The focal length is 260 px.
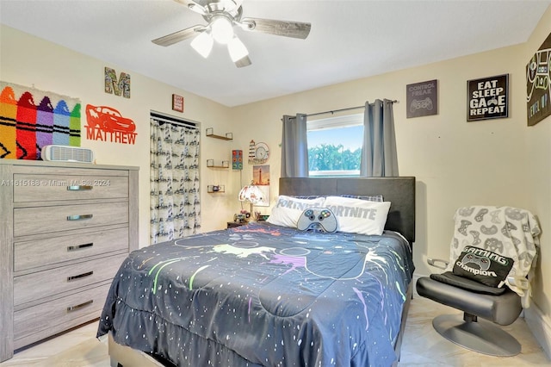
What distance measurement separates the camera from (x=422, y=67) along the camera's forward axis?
2887 mm

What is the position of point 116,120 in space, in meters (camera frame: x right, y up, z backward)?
(-1.75, 0.70, -2.89)

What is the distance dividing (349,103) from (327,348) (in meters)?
2.96

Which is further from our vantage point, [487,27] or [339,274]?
[487,27]

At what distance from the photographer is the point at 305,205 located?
2.94 meters

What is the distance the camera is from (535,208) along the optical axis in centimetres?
220

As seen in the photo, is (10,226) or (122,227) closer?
(10,226)

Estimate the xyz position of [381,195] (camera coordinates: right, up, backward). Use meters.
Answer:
(1.18, -0.13, -2.92)

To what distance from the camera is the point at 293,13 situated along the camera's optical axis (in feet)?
6.53

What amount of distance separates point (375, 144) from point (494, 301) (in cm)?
179

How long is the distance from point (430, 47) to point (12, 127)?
148 inches

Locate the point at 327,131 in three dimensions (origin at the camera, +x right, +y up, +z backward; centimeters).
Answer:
(71, 71, -356)

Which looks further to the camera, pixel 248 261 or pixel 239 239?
pixel 239 239

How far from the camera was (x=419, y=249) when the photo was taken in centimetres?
290

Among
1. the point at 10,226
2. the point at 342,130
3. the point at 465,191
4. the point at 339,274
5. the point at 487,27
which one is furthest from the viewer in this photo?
the point at 342,130

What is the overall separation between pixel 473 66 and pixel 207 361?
11.1ft

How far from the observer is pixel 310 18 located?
81.0 inches

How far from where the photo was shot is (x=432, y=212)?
2830mm

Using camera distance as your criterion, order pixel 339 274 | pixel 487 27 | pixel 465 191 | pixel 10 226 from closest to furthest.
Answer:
pixel 339 274
pixel 10 226
pixel 487 27
pixel 465 191

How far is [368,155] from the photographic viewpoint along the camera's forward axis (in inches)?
121

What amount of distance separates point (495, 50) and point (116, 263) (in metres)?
4.15

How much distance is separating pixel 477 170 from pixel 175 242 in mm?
2917

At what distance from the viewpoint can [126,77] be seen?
2.95 meters
